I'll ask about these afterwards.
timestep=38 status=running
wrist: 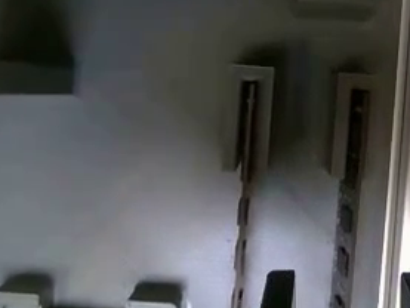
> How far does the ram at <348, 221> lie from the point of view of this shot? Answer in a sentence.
The camera is separated from the ram at <348, 221> by 20.3 centimeters.
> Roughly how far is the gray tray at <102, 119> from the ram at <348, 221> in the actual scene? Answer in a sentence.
Taking depth into account, the gray tray at <102, 119> and the ram at <348, 221> are 9.5 centimeters apart.
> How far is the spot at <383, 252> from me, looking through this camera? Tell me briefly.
The spot at <383, 252> sits 21.6 centimeters from the camera.
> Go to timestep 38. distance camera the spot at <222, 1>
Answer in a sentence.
Seen from the camera, the spot at <222, 1> lies at a depth of 21.0 centimeters.
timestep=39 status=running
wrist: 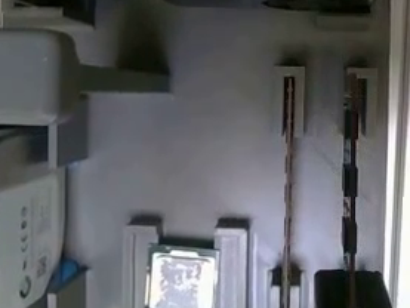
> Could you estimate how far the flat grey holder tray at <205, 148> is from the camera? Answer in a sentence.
The range from the camera to the flat grey holder tray at <205, 148> is 31.6 centimeters.
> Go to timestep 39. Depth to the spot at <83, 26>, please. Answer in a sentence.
Measured from the camera, the spot at <83, 26> is 31.6 centimeters away.
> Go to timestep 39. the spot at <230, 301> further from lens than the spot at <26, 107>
Yes
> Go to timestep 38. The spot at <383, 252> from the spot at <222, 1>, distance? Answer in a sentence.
As the crow flies, the spot at <383, 252> to the spot at <222, 1> is 11.1 centimeters.
